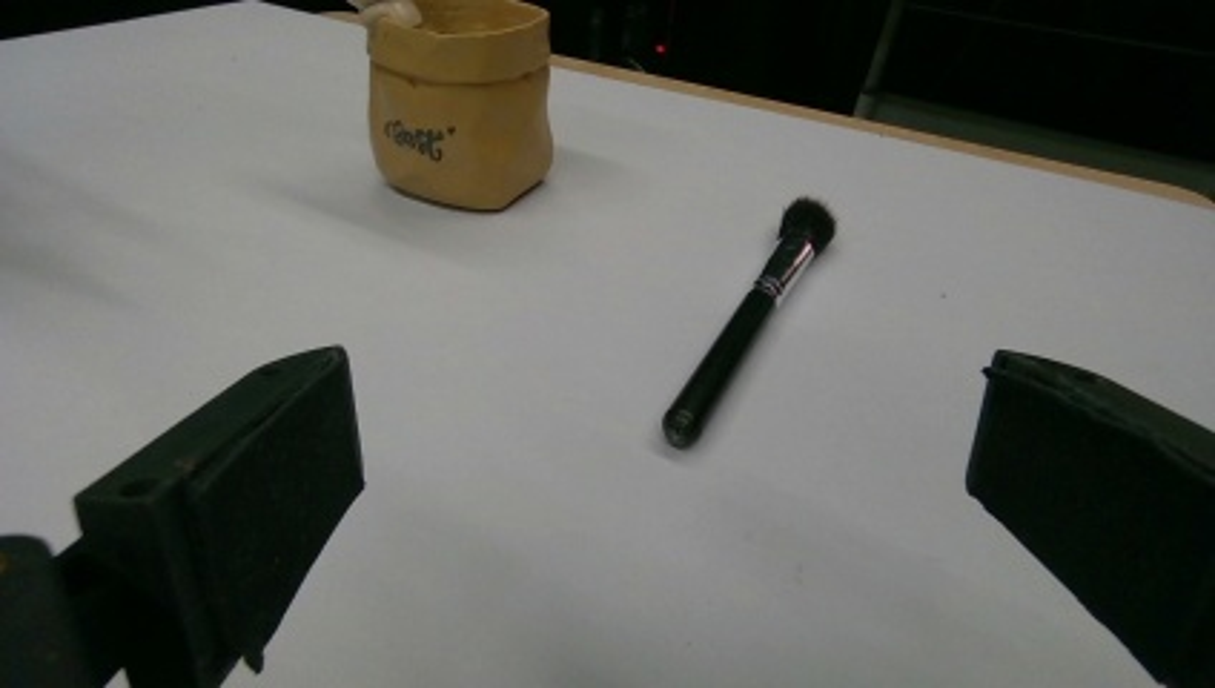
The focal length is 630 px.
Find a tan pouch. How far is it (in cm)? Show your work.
Position in the image: (459, 110)
Edge pixels: (367, 107), (545, 103)
Size in pixels = √((545 - 367)² + (107 - 103)²) = 178 px
Physical size ≈ 7.8 cm
Depth = focal length · physical size / size in pixels = 630 · 7.8 / 178 = 27.6 cm
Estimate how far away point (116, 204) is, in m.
0.279
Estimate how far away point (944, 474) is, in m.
0.173
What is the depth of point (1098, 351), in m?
0.221
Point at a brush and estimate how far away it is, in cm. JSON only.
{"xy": [746, 331], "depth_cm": 20.5}
